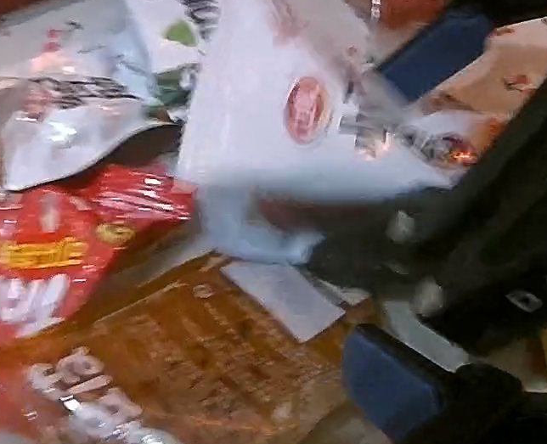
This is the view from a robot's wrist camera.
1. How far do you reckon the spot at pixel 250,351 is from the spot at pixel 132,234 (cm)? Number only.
5.3
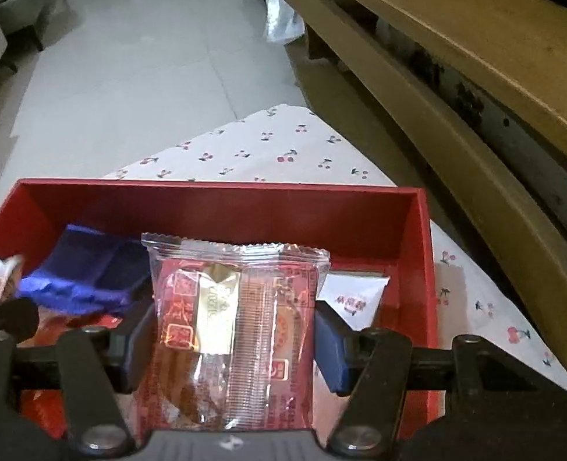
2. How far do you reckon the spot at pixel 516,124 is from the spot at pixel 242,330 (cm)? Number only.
28.2
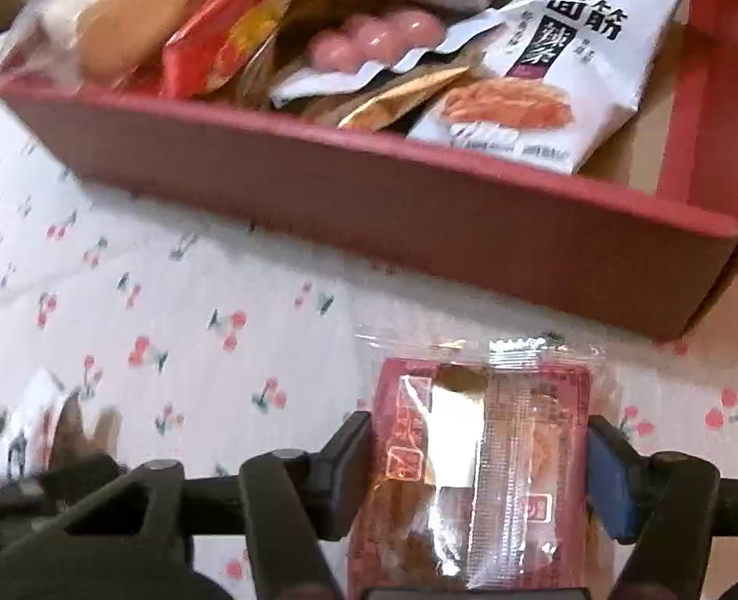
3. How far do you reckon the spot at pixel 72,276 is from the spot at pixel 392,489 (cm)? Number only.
17.9
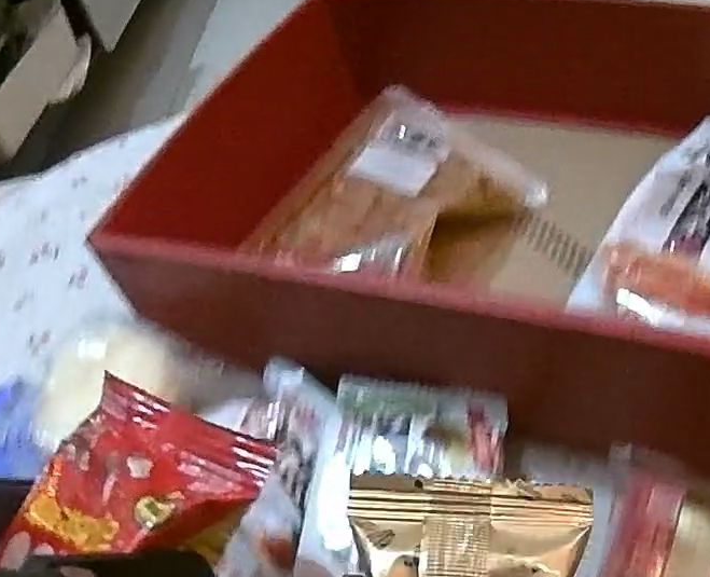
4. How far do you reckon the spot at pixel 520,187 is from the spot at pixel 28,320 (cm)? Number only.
25.0
